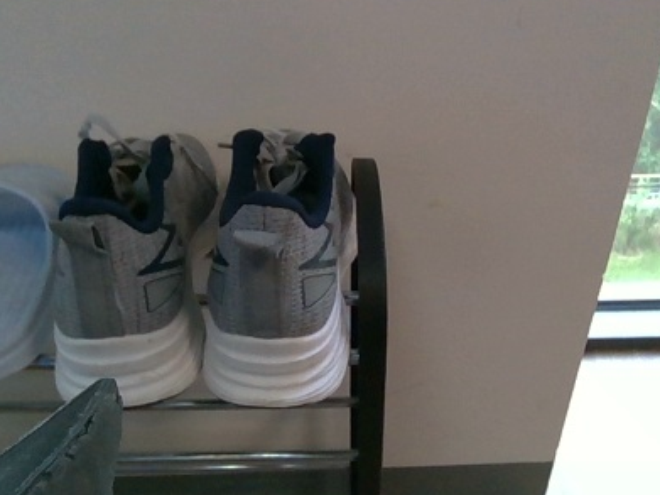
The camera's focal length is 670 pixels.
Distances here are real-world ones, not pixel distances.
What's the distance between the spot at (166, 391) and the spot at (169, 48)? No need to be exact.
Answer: 256 mm
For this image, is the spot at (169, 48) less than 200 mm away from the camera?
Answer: No
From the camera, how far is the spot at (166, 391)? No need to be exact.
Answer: 389 mm
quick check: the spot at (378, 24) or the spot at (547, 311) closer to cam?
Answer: The spot at (378, 24)
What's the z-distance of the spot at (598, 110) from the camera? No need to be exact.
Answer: 537 mm
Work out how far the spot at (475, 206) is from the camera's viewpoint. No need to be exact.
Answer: 583 mm
